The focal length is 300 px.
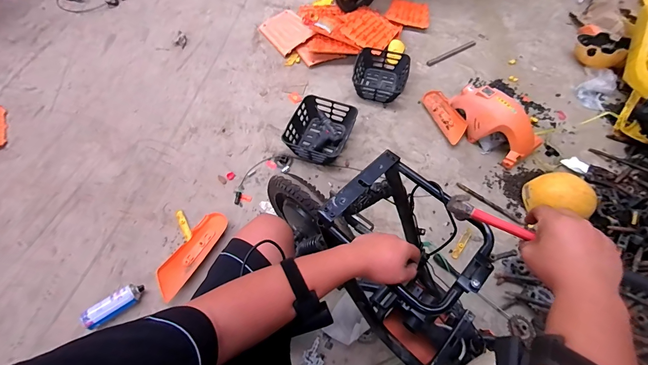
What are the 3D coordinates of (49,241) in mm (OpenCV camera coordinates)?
(-1064, 229, 1180)

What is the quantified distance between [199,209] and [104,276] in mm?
405

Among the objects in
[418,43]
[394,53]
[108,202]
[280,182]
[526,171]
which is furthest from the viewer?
[418,43]

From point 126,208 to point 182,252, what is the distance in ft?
1.187

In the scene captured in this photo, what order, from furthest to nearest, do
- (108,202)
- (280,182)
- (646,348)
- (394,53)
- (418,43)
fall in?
(418,43)
(394,53)
(108,202)
(646,348)
(280,182)

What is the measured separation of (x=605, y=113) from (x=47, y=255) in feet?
9.014

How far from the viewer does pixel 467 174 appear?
144.9 cm

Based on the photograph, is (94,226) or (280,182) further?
(94,226)

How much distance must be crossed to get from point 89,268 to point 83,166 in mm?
520

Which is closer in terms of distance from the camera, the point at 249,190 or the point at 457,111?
the point at 249,190

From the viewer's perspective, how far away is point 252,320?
399 millimetres

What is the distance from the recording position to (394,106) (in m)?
1.708

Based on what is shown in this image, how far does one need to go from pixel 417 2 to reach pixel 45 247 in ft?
8.879

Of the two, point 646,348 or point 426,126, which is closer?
point 646,348

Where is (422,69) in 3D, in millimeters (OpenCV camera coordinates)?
(620, -716, 1924)

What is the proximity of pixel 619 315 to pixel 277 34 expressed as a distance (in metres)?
2.115

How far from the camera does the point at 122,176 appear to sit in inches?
54.89

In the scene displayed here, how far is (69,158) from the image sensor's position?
1416mm

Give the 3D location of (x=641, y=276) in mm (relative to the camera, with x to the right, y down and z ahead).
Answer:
(1139, 339, 1094)

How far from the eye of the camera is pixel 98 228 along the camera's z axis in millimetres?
1226

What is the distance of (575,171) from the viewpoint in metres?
1.508

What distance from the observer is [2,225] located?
121.2 centimetres

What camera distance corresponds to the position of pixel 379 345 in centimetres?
102.5
